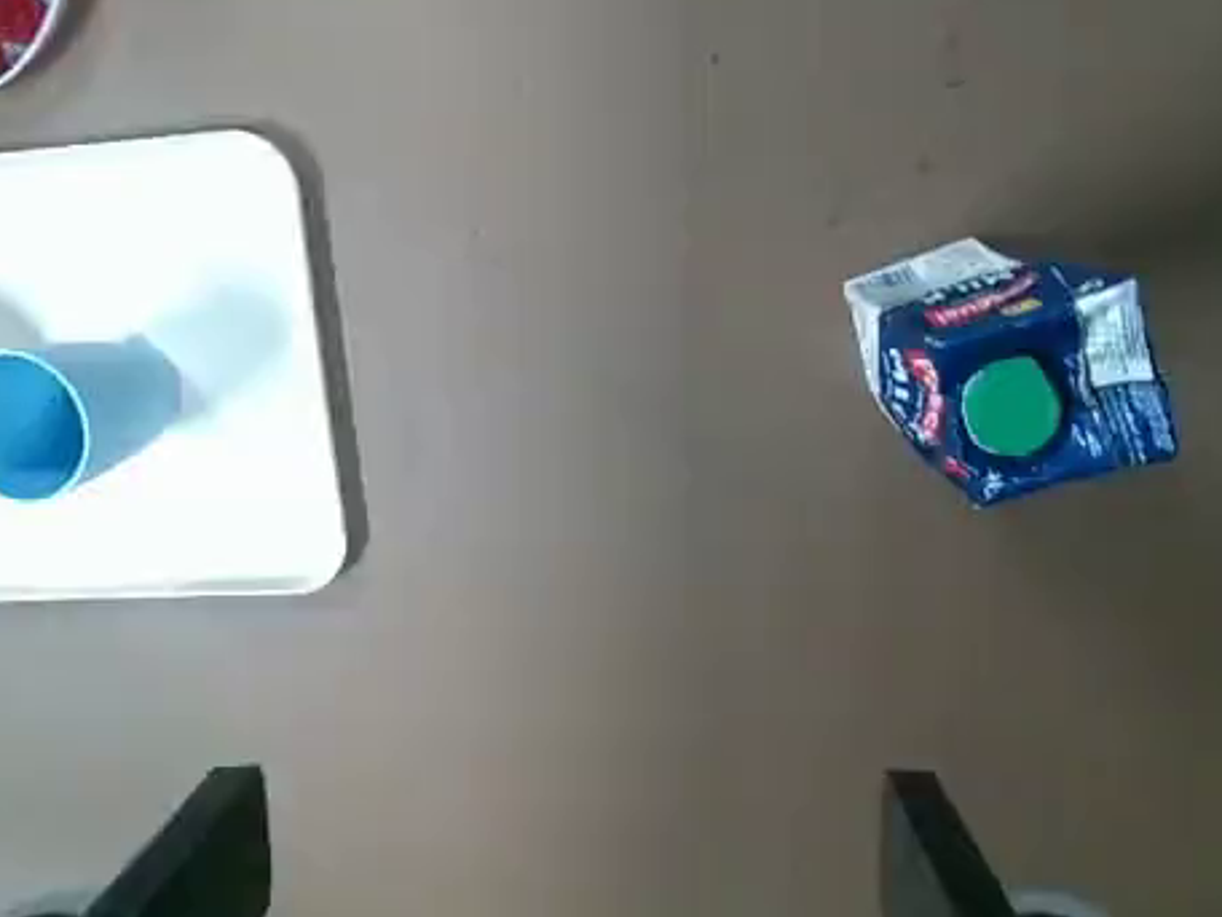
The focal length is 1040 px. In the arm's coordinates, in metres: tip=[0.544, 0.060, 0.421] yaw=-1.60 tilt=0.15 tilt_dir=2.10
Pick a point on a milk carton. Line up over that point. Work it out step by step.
Milk carton: at (1016, 406)
Going straight down, the gripper lands at: (721, 369)
Offset right in the image ≈ 0.114 m
Offset up in the image ≈ 0.016 m, after correcting for the viewing angle (in raw pixels, the point is below the landing spot)
Image right, in the arm's axes = (cos(yaw), sin(yaw)) = (cos(-1.60), sin(-1.60)) = (-0.029, -1.000)
Image up, in the arm's axes = (-sin(yaw), cos(yaw)) = (1.000, -0.029)
Move = offset right * image right + offset up * image up = 0.114 * (-0.029, -1.000) + 0.016 * (1.000, -0.029) = (0.013, -0.114) m
New position = tip + move = (0.544, 0.060) + (0.013, -0.114) = (0.557, -0.054) m
Distance to move = sqrt(0.013^2 + (-0.114)^2) = 0.115 m
Lined up before the move (within 0.02 m)? 0.115 >= 0.02, so no
